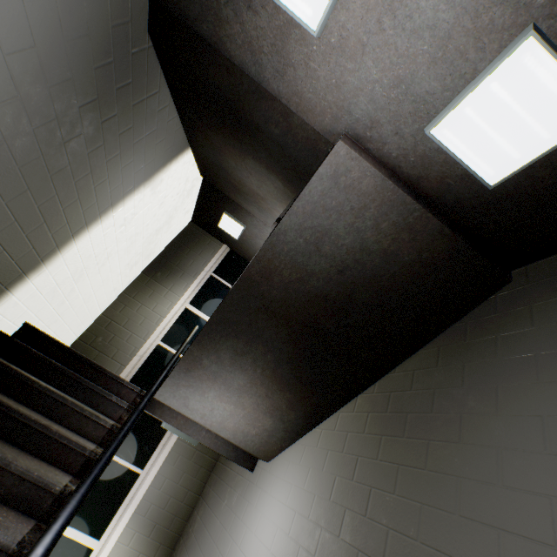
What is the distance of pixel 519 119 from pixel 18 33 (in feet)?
7.79

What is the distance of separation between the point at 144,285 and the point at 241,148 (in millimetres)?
3595

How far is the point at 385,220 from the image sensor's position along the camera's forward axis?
1.85 m

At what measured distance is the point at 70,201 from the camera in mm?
2320

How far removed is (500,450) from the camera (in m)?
1.37

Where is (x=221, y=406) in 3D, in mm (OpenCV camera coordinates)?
(-595, 1340, 2908)

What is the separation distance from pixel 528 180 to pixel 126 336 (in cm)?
537

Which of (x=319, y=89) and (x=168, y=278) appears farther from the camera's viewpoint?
(x=168, y=278)

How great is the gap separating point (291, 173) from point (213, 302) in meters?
3.92

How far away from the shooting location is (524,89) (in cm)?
123

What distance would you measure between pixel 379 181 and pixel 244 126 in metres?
1.26

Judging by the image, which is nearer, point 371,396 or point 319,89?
point 319,89

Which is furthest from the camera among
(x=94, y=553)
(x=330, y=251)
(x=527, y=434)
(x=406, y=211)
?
(x=94, y=553)

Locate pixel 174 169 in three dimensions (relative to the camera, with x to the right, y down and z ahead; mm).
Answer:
(-1400, -1470, 3748)

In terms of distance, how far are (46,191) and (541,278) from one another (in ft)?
11.1

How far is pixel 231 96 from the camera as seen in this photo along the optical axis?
79.8 inches

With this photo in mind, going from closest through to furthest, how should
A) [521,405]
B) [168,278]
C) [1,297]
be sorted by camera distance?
[521,405], [1,297], [168,278]

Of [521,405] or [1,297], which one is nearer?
[521,405]

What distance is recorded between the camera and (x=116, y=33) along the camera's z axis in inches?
68.4

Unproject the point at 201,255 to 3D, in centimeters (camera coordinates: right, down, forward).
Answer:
(-165, -49, 597)

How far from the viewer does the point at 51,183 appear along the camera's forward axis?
203 centimetres

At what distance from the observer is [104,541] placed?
3.84 metres

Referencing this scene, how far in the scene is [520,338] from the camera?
1.61m
